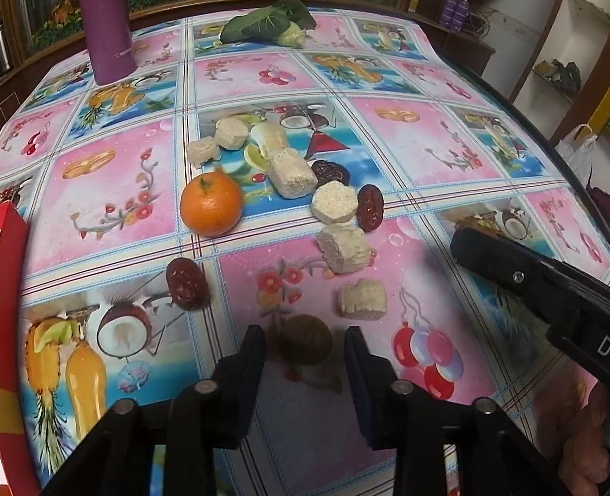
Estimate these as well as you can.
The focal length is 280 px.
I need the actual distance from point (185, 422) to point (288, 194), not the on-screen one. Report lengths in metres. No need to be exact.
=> That's roughly 0.14 metres.
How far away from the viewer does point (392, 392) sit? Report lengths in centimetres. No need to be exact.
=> Maybe 7 centimetres.
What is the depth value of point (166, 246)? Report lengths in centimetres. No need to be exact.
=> I'd estimate 15 centimetres.
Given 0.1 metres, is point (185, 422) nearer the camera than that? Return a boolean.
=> true
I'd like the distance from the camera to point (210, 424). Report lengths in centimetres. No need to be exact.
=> Somewhere near 6 centimetres.
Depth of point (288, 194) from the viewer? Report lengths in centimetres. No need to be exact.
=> It's about 17 centimetres away.
